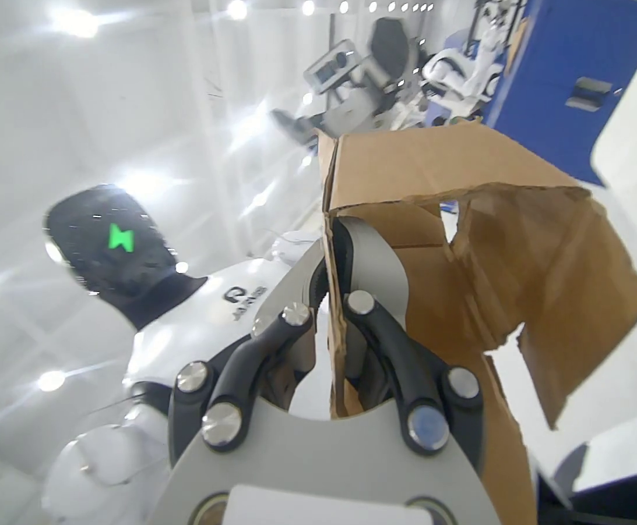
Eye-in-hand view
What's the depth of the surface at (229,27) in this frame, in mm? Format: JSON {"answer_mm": 3322}
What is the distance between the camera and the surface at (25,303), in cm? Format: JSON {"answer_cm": 278.7}
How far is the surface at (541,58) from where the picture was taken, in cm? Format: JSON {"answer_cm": 86.1}
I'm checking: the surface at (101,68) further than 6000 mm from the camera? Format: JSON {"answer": false}
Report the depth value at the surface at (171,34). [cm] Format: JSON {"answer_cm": 286.7}
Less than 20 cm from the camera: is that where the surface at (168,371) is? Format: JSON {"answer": false}
